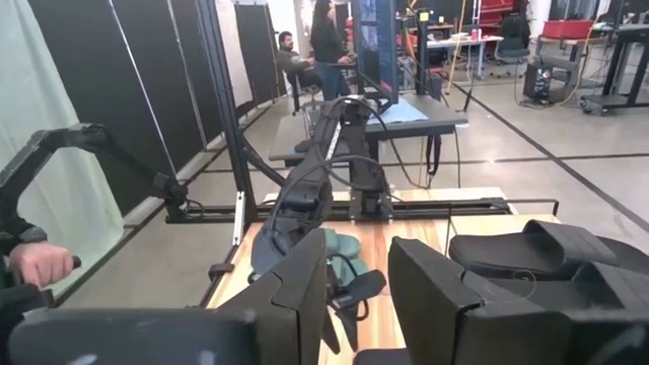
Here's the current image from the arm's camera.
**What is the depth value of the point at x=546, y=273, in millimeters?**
approx. 466 mm

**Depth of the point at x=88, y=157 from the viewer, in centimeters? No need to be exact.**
approx. 239 cm

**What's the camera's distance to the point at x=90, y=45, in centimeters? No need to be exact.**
approx. 256 cm

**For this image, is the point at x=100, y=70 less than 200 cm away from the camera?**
nope

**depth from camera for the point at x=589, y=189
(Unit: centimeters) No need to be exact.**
approx. 256 cm

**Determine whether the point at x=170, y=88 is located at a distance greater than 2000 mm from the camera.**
yep

